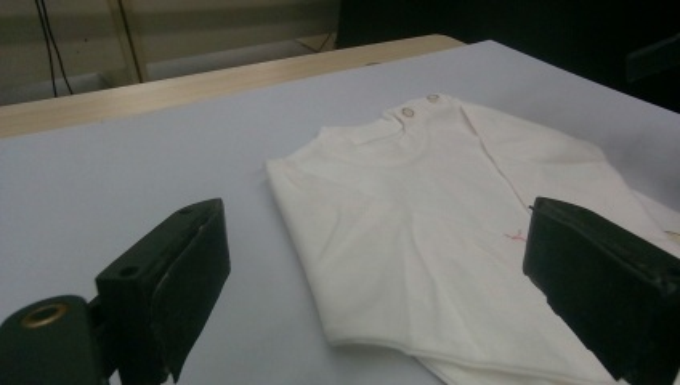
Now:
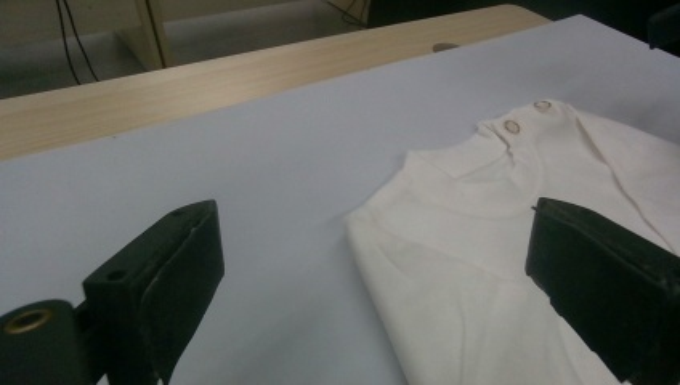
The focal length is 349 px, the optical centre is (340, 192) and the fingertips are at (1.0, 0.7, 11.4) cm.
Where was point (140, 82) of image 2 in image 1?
[122, 92]
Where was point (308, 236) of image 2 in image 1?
[240, 179]
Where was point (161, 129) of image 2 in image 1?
[138, 117]
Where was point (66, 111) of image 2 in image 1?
[62, 111]
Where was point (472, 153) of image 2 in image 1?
[374, 129]
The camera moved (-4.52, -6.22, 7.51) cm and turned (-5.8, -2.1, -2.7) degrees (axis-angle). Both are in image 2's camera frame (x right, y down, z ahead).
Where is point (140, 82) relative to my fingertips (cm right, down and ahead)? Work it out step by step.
In image 1: (122, 92)
Lens distortion: small
With the camera's turn undone = (122, 92) rotated by (5.8, 2.1, 2.7) degrees = (138, 45)
Parallax in y = 45 - 82 = -37 px
Pixels from centre = 45 - 192 = -147 px
Depth = (focal length × move down - pixels from centre × move ahead) / parallax = (349 × (-6.22) - (-147) × 7.51) / (-37) = (-2170.78 - (-1103.97)) / (-37) = -1066.81 / (-37) = 28.8 cm
Right of the camera ≈ -16.7 cm
Down from the camera ≈ -9.2 cm
Offset = (right, down, depth) - fingertips = (-16.7, -9.2, 28.8) - (1.0, 0.7, 11.4) = (-17.7, -9.9, 17.4) cm
Is that point where the fingertips would close? no
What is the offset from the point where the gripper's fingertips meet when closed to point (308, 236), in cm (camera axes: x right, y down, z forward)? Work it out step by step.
In image 1: (240, 179)
Lens distortion: small
With the camera's turn undone = (240, 179) rotated by (5.8, 2.1, 2.7) degrees = (254, 139)
Parallax in y = 139 - 236 = -97 px
Pixels from centre = 139 - 192 = -53 px
Depth = (focal length × move down - pixels from centre × move ahead) / parallax = (349 × (-6.22) - (-53) × 7.51) / (-97) = (-2170.78 - (-398.03)) / (-97) = -1772.75 / (-97) = 18.3 cm
Right of the camera = (x - centre x) × depth / focal length = (308 - 340) × 18.3 / 349 = -1.7 cm
Down from the camera = (y - centre y) × depth / focal length = (236 - 192) × 18.3 / 349 = 2.3 cm
Offset = (right, down, depth) - fingertips = (-1.7, 2.3, 18.3) - (1.0, 0.7, 11.4) = (-2.7, 1.6, 6.9) cm
Is that point where the fingertips would close? no
